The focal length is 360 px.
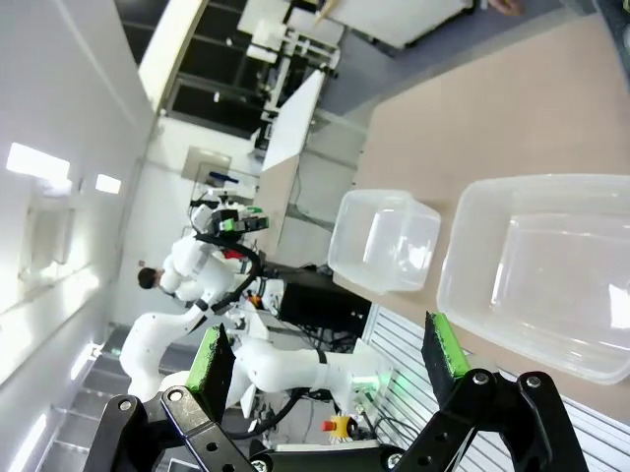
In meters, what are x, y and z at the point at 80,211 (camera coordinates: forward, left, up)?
(3.335, 2.586, 0.341)

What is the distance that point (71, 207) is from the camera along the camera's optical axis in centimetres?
312.3

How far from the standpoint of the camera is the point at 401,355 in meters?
0.941

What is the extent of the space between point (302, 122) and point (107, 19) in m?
2.396

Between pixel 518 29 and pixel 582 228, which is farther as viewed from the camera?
pixel 518 29

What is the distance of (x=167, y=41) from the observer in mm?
4520

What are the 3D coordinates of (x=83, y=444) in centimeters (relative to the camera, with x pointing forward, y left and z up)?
(298.9, 265.3, -230.9)

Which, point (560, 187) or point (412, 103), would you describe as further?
point (412, 103)

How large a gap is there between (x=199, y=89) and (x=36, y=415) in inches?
197.98

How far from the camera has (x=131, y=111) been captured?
4.025 metres

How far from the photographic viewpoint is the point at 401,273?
0.730m

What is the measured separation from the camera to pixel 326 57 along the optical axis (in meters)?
4.984

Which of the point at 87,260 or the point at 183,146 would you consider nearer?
the point at 87,260

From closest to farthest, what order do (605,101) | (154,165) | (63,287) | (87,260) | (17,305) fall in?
(605,101), (17,305), (63,287), (87,260), (154,165)

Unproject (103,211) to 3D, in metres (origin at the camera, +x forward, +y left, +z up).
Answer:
(4.042, 2.723, 0.399)

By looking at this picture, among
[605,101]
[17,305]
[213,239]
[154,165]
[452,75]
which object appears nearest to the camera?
[605,101]

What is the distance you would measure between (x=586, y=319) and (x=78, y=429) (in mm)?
4708

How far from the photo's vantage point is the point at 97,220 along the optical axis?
3928 mm

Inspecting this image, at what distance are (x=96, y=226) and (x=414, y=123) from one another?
4.290m

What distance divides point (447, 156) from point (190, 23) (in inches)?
215.32

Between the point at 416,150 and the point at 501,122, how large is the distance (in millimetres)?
281

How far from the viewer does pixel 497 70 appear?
1.970 ft

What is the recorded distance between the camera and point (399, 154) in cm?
91.6
